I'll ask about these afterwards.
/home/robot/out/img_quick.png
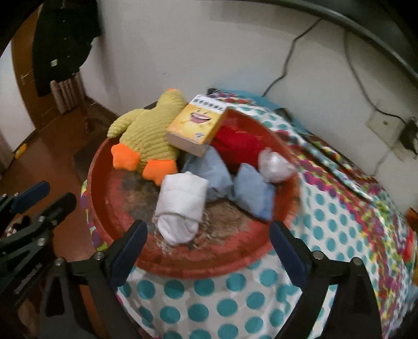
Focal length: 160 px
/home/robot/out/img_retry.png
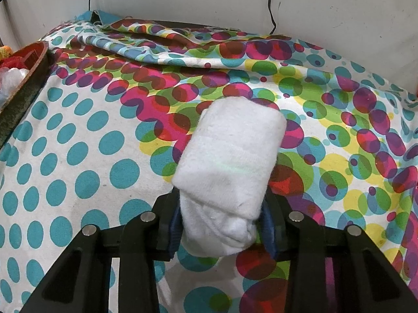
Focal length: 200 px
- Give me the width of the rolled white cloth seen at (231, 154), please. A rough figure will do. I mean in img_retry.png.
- 4 cm.
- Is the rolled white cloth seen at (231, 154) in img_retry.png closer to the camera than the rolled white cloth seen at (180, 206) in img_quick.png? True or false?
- True.
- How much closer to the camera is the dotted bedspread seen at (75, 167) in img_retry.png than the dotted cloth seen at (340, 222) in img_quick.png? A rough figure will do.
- 8 cm.
